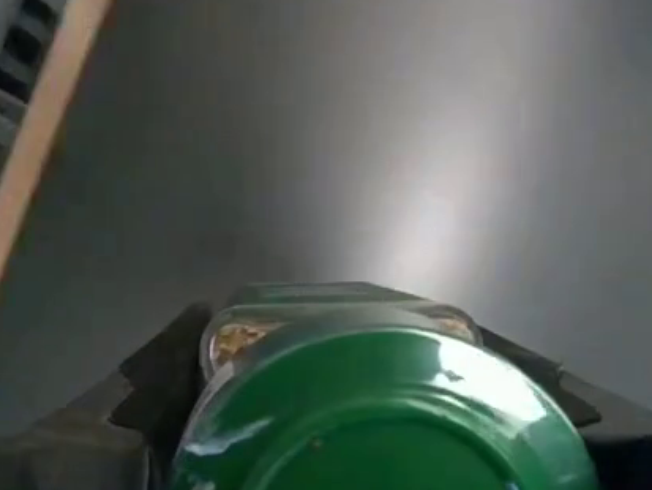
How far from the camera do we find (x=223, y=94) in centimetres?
22.7

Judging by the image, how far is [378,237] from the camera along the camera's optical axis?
23.9 cm

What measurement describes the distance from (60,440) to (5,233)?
8.40 inches

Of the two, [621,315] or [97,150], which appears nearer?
[97,150]

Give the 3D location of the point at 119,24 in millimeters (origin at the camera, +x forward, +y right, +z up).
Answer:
(220, -93, 99)

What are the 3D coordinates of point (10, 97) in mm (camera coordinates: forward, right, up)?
(188, -124, 58)

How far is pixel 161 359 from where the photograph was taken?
7.6 centimetres

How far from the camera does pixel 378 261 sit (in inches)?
9.42

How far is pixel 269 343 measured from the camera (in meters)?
0.068

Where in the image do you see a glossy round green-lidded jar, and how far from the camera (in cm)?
[385,419], 6.2 cm

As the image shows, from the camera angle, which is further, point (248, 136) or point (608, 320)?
point (608, 320)

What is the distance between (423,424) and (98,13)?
0.229 m

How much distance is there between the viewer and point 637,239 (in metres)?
0.255

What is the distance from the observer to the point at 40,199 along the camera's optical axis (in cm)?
21.8

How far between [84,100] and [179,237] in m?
0.075

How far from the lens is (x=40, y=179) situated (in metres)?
0.218

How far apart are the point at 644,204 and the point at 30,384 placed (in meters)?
0.297

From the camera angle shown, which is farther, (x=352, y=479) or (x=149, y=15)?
(x=149, y=15)
